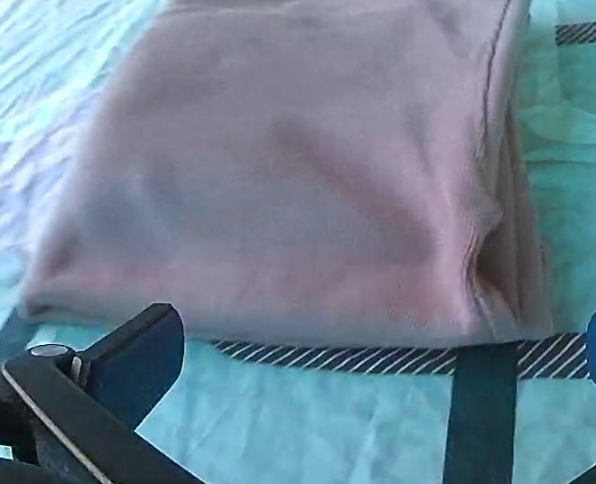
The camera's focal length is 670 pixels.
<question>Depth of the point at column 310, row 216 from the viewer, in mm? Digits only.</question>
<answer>296</answer>
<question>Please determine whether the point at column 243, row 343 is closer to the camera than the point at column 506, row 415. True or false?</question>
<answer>False.</answer>
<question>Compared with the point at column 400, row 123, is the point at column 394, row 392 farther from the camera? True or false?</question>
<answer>False.</answer>
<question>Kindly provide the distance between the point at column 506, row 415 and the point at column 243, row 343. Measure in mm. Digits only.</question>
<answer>118</answer>
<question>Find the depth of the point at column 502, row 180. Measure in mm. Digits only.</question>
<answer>290</answer>
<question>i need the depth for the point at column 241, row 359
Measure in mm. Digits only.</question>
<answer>291</answer>
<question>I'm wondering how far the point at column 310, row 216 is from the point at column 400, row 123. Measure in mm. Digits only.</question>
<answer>67</answer>
